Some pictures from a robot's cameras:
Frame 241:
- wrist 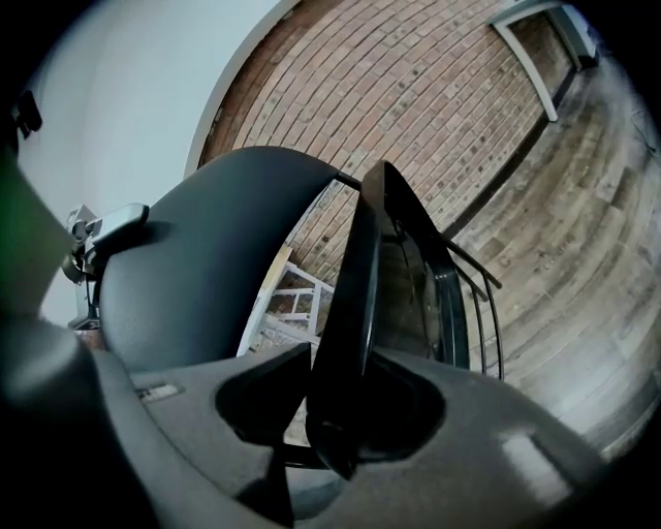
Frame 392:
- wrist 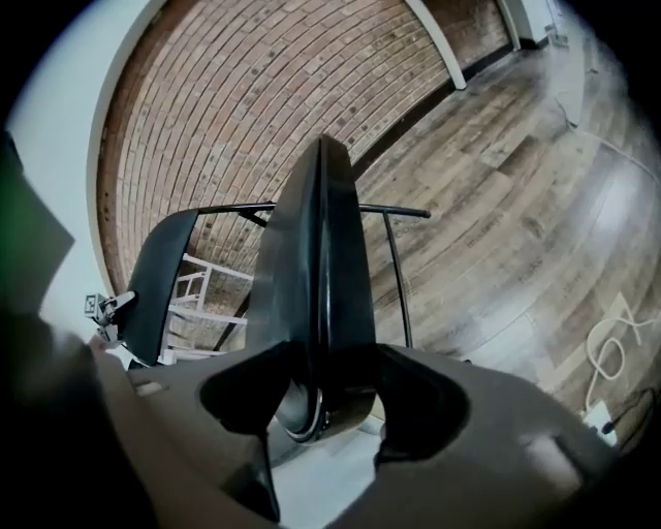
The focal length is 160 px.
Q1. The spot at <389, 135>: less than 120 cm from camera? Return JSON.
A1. {"result": true}

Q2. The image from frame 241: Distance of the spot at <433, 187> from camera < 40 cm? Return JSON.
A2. {"result": false}

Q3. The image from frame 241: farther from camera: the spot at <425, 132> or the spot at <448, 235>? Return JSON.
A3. {"result": "spot at <448, 235>"}

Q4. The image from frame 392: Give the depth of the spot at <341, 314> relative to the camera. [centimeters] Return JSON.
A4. {"result_cm": 8.1}

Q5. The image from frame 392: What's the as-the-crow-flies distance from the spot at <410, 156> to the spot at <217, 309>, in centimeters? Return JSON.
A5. {"result_cm": 201.8}

